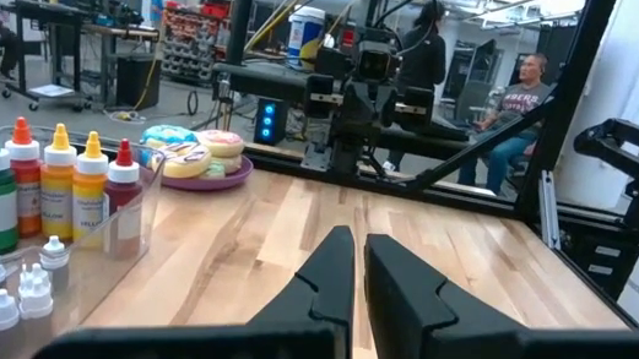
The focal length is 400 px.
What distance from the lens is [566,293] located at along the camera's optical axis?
42.0cm

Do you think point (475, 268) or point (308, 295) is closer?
point (308, 295)

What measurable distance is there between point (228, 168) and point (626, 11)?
267.1cm

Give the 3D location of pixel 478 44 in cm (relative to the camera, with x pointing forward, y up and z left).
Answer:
(318.0, 109.7, -129.7)

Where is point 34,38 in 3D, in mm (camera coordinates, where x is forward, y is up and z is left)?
(2874, 1021, 2058)

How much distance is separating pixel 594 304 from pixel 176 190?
1.591 feet

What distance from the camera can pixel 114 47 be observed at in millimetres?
2838

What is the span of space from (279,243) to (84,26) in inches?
115.24

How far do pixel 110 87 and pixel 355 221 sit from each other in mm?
2992

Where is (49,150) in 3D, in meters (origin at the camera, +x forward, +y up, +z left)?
(0.364, 0.027, 0.247)

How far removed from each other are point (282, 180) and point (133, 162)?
0.223m

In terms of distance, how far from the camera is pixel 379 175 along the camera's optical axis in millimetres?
618

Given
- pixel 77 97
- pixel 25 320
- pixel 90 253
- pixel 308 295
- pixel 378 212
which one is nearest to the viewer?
pixel 308 295

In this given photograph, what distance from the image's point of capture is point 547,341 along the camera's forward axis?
0.118 feet

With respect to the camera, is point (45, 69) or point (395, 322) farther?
point (45, 69)

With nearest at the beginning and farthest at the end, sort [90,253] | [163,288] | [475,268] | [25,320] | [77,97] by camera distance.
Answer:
1. [25,320]
2. [90,253]
3. [163,288]
4. [475,268]
5. [77,97]

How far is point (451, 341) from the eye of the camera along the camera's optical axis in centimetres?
5.4

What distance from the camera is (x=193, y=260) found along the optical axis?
0.364m

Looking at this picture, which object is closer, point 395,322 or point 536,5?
point 395,322

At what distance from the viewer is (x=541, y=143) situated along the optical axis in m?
0.597

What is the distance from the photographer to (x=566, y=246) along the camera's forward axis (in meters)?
0.601

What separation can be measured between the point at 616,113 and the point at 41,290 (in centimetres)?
285.7

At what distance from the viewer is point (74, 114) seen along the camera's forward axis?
8.845 feet
